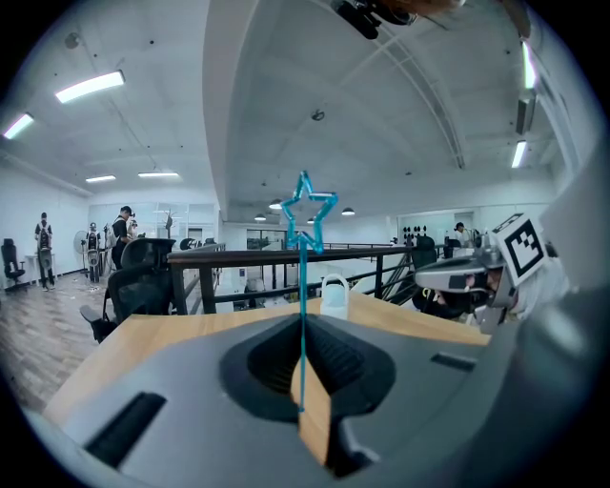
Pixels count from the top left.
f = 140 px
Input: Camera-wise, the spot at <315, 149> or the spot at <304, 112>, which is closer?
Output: the spot at <304, 112>
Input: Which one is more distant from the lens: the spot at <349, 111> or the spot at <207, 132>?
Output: the spot at <349, 111>
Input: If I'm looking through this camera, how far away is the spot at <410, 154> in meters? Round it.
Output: roughly 3.1 m
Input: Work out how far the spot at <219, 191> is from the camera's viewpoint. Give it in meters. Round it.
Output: roughly 2.7 m
